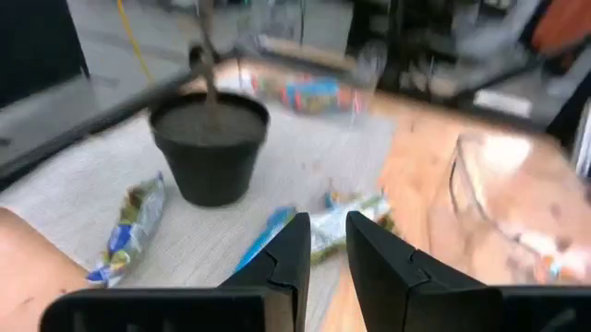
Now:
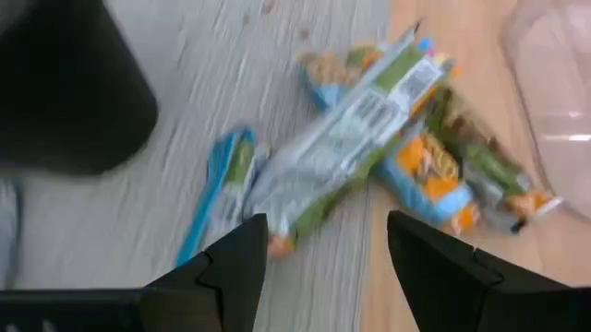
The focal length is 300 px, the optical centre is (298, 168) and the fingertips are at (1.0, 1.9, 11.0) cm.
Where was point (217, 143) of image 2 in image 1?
[277, 209]
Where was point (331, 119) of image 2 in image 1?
[336, 213]
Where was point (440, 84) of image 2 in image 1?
[387, 215]
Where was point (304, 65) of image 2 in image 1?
[328, 191]
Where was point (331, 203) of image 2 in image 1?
[326, 253]
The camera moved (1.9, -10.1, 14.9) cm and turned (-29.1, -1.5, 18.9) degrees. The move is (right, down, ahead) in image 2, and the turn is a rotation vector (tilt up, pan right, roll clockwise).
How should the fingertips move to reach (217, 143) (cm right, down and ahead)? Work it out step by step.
Same point in image 1: (277, 209)
Lens distortion: small
With the camera's turn undone = (277, 209) rotated by (29.1, 1.5, -18.9) degrees = (273, 58)
Shift in y = 58 - 143 = -85 px
Pixels from centre = 58 - 168 = -110 px
Depth = (focal length · move down - pixels from centre · move ahead) / shift = (300 · (-10.1) - (-110) · 14.9) / (-85) = (-3030 - (-1639)) / (-85) = -1391 / (-85) = 16.4 cm
Right of the camera = (x - centre x) · depth / focal length = (217 - 298) · 16.4 / 300 = -4.4 cm
Down from the camera = (y - centre y) · depth / focal length = (143 - 168) · 16.4 / 300 = -1.4 cm
From the fingertips = (right, down, depth) - fingertips = (-4.4, -1.4, 16.4) - (1.0, 1.9, 11.0) = (-5.4, -3.3, 5.4) cm
If I closed now, would that point be between the fingertips? no
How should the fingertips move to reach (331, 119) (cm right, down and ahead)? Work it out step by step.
Same point in image 1: (336, 213)
Lens distortion: small
With the camera's turn undone = (336, 213) rotated by (29.1, 1.5, -18.9) degrees = (334, 40)
Shift in y = 40 - 119 = -79 px
Pixels from centre = 40 - 168 = -128 px
Depth = (focal length · move down - pixels from centre · move ahead) / shift = (300 · (-10.1) - (-128) · 14.9) / (-79) = (-3030 - (-1907.2)) / (-79) = -1122.8 / (-79) = 14.2 cm
Right of the camera = (x - centre x) · depth / focal length = (331 - 298) · 14.2 / 300 = 1.6 cm
Down from the camera = (y - centre y) · depth / focal length = (119 - 168) · 14.2 / 300 = -2.3 cm
From the fingertips = (right, down, depth) - fingertips = (1.6, -2.3, 14.2) - (1.0, 1.9, 11.0) = (0.6, -4.2, 3.2) cm
If I closed now, would that point be between the fingertips? no
